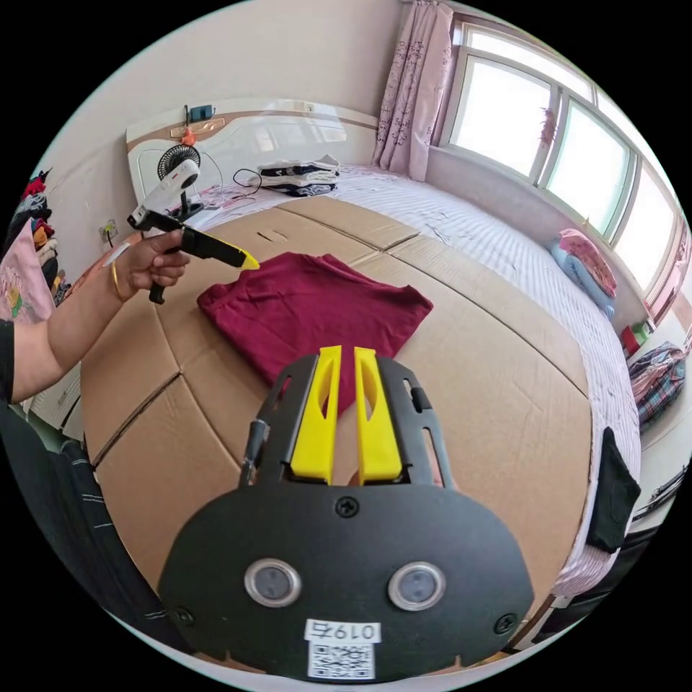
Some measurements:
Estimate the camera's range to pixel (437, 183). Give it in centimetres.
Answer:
150.7
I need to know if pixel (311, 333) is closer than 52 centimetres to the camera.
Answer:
Yep.
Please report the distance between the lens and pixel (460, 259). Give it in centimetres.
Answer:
56.2
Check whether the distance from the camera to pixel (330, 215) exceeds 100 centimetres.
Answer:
Nope.
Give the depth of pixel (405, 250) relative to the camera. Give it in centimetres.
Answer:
53.5
